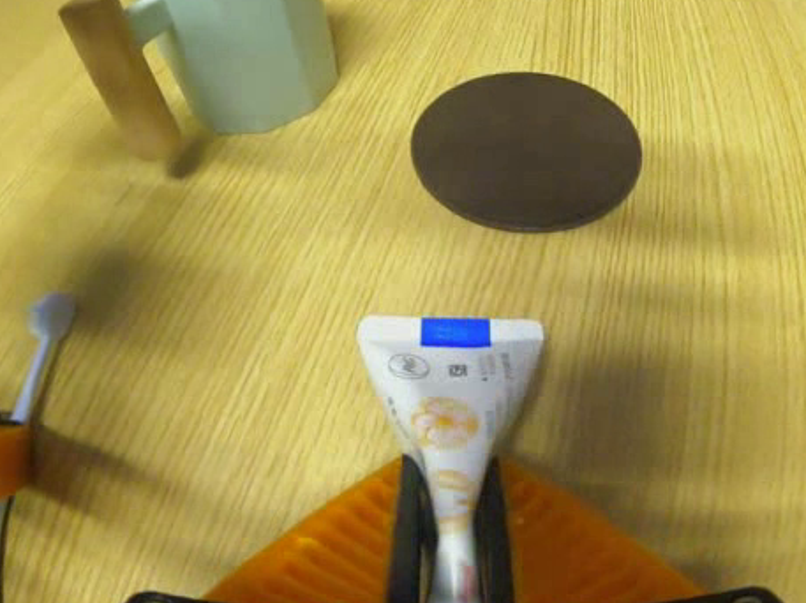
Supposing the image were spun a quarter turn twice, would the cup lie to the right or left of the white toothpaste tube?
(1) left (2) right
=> 2
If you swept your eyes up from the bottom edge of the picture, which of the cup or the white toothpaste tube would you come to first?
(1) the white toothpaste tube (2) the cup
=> 1
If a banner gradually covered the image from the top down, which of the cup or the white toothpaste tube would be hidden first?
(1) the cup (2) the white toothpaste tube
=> 1
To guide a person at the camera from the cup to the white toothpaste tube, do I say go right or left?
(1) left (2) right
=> 2
